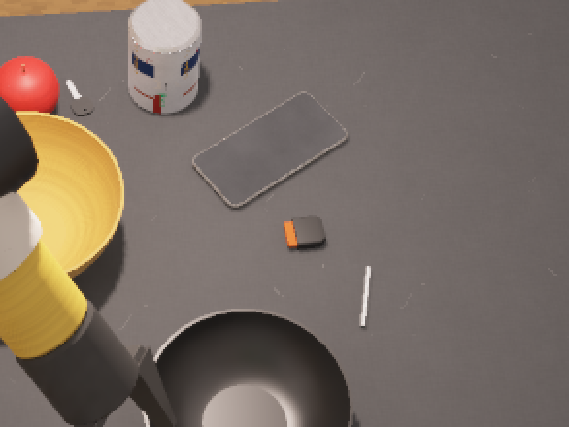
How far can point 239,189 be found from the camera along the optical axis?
155.8 cm

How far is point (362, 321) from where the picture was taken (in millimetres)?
1492

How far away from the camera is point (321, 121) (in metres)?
1.61

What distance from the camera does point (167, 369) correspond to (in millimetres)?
1416

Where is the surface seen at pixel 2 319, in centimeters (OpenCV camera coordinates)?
(-16.9, 6.4, 92.3)

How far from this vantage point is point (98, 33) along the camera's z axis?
5.455 feet

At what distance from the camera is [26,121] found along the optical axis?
1.51 meters

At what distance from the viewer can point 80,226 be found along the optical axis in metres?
1.52

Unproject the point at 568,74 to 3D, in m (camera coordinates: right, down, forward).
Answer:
(0.308, -0.151, 1.684)

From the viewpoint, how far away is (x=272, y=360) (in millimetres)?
1450

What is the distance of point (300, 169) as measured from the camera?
5.193ft
